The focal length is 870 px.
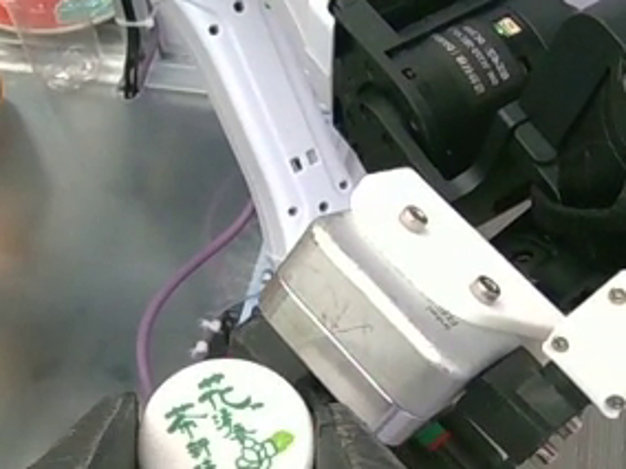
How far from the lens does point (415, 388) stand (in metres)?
0.152

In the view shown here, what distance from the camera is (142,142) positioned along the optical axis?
791mm

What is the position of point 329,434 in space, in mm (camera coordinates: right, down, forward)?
(2, 29, 125)

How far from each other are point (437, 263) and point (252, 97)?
0.329 m

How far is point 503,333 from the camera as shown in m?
0.159

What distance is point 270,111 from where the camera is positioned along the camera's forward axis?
1.580 feet

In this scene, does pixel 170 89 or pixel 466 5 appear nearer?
pixel 466 5

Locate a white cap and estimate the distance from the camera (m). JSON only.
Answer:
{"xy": [223, 441], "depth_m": 0.133}

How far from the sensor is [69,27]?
83.4 centimetres

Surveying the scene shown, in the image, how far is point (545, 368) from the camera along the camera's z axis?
157mm

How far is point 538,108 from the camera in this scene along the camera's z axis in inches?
9.45

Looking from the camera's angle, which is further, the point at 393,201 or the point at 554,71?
the point at 554,71

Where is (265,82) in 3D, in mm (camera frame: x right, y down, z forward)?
(-27, -82, 478)

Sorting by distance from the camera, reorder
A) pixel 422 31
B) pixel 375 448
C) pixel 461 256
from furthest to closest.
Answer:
pixel 422 31, pixel 461 256, pixel 375 448

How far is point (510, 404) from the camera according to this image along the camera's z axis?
15.2cm

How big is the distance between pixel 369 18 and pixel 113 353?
0.442m

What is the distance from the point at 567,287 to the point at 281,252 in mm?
290
